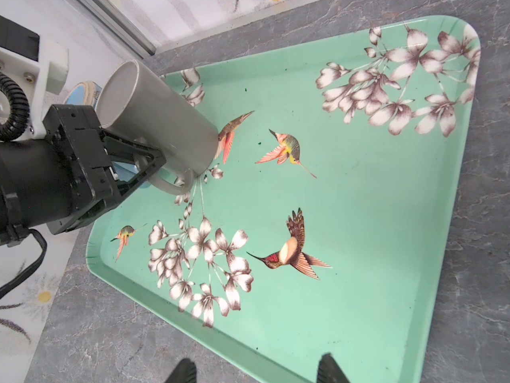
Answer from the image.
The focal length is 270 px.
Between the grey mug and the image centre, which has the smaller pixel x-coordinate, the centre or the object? The object
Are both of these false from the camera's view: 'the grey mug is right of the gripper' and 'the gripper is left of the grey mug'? Yes
